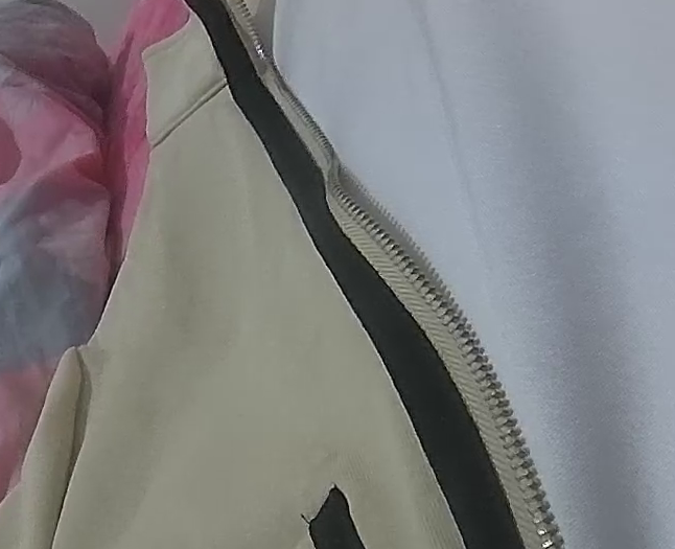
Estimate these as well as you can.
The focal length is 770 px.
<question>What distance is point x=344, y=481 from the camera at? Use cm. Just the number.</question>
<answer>19.0</answer>
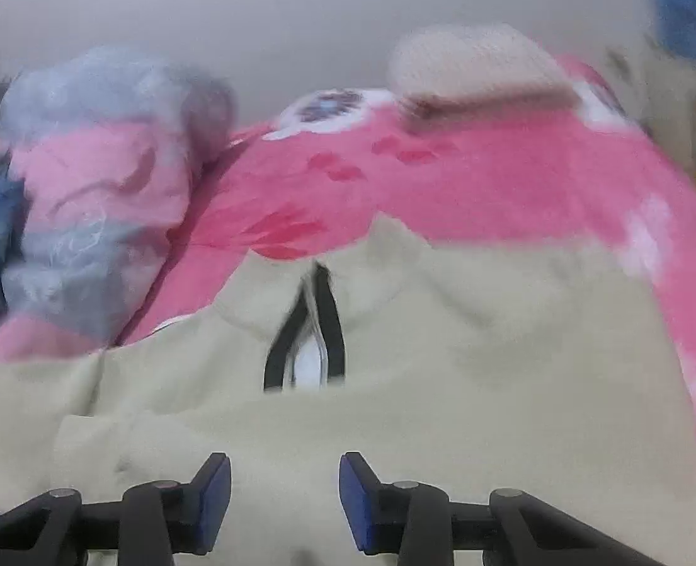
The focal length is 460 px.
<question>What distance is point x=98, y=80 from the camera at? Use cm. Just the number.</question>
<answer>56.5</answer>
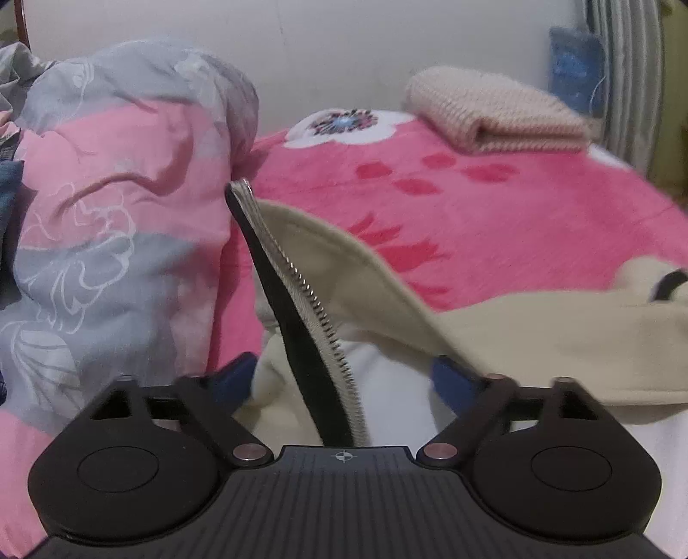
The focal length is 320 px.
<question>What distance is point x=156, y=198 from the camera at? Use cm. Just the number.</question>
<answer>21.1</answer>
